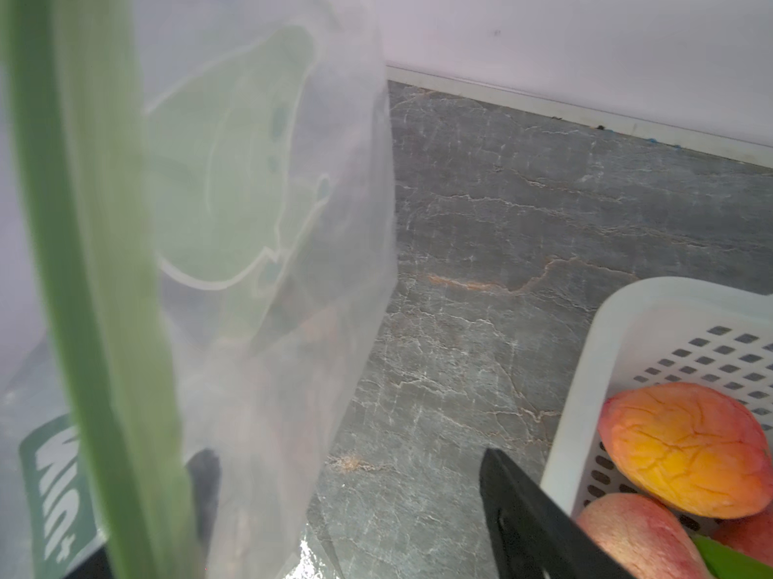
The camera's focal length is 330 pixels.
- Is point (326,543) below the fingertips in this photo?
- Yes.
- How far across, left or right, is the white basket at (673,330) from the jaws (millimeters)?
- Close to 177 millimeters right.
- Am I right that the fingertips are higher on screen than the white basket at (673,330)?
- No.
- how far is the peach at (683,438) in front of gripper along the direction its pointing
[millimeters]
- The peach at (683,438): 60 millimeters.
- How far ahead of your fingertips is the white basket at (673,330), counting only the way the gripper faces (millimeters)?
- It's 89 millimeters.
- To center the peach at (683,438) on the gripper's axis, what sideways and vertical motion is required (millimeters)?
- It's 175 millimeters right and 57 millimeters down.
